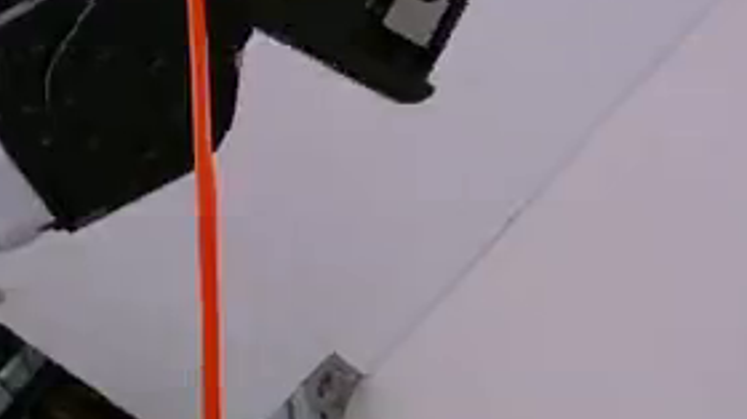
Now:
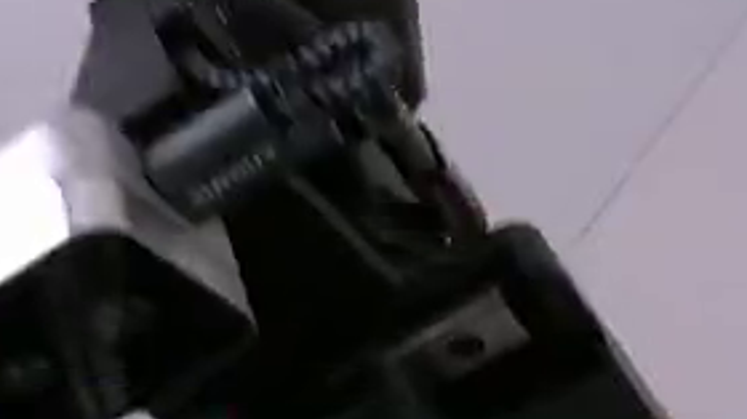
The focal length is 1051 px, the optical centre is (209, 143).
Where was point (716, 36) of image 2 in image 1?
out of view
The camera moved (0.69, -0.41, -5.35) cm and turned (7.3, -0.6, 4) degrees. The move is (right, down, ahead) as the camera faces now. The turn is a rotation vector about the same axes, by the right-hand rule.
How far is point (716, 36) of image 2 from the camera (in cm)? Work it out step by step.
Same point in image 1: out of view, so can't triangulate
Depth by eye ~ 86.5 cm
